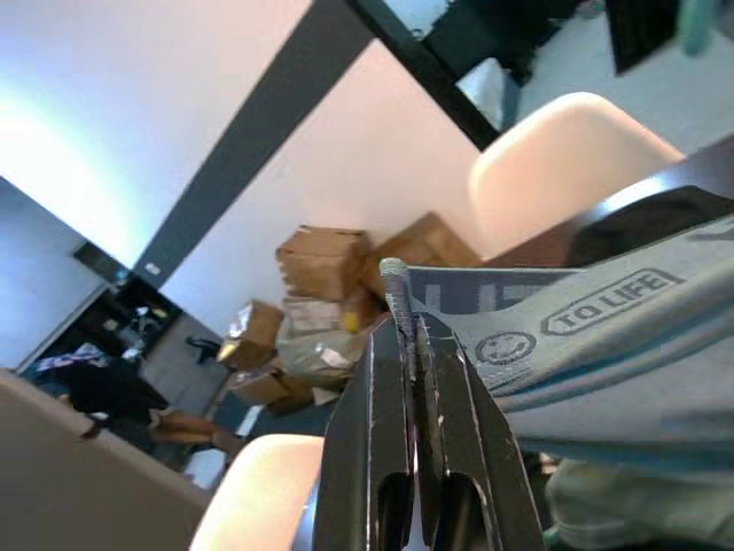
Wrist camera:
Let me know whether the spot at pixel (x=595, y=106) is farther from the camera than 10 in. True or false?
True.
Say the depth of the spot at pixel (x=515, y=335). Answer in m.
0.127 m.
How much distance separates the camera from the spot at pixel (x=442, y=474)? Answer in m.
0.067 m.
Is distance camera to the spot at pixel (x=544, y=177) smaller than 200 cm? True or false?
True.
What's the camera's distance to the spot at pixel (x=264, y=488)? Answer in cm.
78.1 cm.
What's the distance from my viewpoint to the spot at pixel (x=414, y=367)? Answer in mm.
89 mm.
